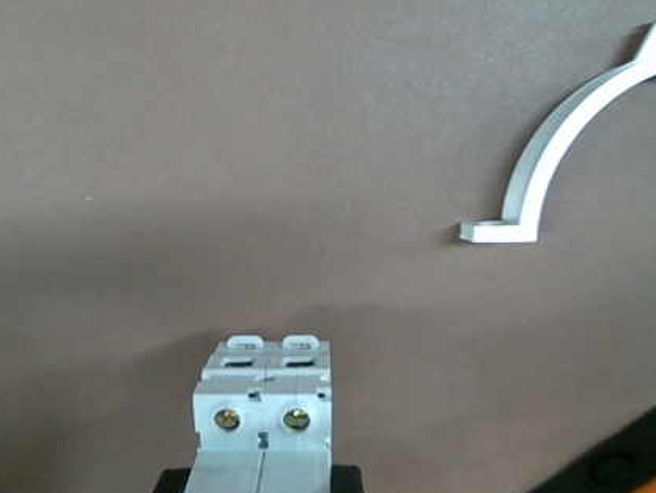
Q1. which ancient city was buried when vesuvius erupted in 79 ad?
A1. pompeii was buried by that eruption, along with nearby herculaneum.

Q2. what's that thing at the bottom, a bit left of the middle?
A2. it looks like a white two-pole circuit breaker.

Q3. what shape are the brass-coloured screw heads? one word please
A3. round

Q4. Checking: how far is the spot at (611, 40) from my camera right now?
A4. Roughly 21.7 cm.

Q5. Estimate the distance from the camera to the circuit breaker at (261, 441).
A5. Roughly 15.3 cm.

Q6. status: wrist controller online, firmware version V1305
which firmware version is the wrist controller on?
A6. it's on V1305

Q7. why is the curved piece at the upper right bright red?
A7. it's not red, it's white

